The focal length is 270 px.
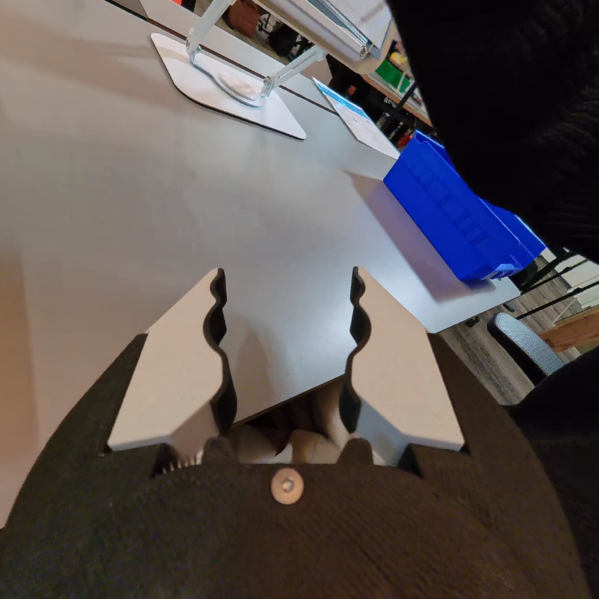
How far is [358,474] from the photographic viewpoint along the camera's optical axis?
5.2 cm

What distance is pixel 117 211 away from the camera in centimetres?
19.6

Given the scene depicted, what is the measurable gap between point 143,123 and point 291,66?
294mm

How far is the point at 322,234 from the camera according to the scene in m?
0.34

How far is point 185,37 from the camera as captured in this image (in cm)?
45.3

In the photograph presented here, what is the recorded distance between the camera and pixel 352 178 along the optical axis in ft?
1.65

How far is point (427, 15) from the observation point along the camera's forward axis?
109mm

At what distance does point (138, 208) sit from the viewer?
20.8 centimetres

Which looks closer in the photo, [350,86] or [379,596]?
[379,596]

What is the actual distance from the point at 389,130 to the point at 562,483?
11.825 ft

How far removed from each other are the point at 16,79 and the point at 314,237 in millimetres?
287

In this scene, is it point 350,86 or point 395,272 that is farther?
point 350,86

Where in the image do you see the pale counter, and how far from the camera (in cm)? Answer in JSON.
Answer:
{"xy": [108, 186], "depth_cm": 20.4}

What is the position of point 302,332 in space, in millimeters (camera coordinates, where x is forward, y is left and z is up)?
(228, -2, -27)

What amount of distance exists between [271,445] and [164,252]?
158 millimetres

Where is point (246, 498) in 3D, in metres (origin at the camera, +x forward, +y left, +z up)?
(0.048, 0.010, -0.035)

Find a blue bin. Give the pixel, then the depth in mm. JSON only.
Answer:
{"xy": [459, 215], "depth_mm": 479}

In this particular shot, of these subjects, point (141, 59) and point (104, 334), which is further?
point (141, 59)

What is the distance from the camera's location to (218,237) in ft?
0.78
